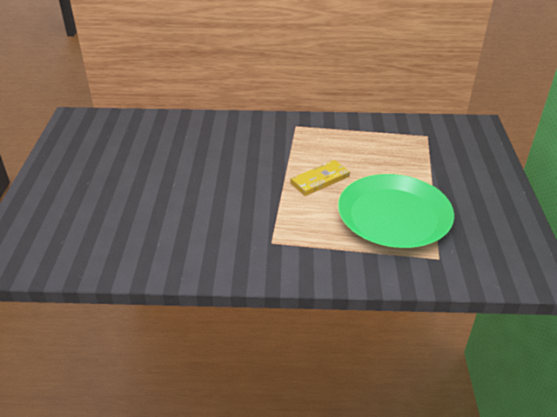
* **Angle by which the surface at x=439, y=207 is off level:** 37°
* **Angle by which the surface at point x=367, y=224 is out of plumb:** 90°
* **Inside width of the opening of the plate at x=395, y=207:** 20.1 cm
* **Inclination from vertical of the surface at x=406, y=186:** 53°
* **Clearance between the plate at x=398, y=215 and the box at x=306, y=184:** 3.6 cm
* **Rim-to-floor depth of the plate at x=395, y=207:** 1.8 cm
